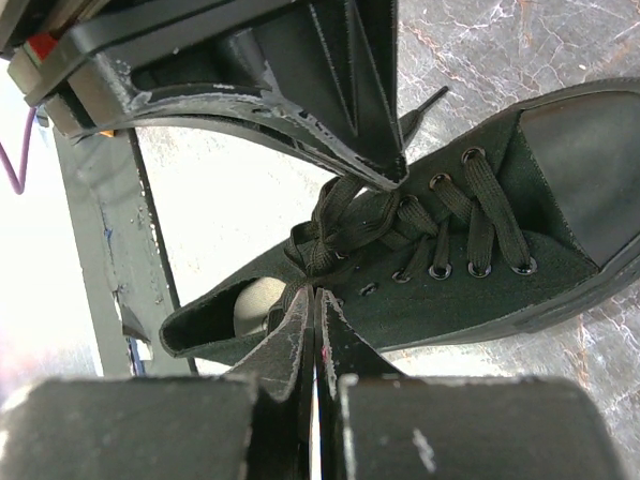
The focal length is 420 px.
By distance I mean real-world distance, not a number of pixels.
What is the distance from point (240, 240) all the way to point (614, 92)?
0.744 ft

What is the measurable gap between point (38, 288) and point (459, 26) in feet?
1.585

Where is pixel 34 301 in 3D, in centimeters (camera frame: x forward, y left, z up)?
(46.3, 31.7, -6.9)

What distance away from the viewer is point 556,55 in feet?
0.626

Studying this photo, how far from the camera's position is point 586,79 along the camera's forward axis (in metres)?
0.184

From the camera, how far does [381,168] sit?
0.517ft

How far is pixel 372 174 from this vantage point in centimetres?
15.8

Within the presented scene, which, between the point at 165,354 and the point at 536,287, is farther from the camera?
the point at 165,354

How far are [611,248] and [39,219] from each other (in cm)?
52.4

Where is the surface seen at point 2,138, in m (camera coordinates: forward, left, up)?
(0.528, 0.401, 0.128)

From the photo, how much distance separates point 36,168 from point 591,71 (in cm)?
52.6

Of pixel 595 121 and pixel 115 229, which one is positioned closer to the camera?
pixel 595 121

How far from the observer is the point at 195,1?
8.7cm

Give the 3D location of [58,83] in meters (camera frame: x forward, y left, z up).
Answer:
(0.092, 0.058, 0.035)

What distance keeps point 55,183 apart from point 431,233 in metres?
0.433

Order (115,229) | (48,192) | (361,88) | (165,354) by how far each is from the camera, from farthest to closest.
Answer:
(48,192)
(115,229)
(165,354)
(361,88)

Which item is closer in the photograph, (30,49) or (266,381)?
(266,381)

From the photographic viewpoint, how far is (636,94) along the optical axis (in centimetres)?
13.8

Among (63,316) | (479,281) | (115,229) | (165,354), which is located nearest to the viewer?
(479,281)

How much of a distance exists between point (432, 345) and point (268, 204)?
0.470 feet

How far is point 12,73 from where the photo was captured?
0.110 metres

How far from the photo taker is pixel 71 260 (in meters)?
0.420

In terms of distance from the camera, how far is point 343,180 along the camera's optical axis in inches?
6.59
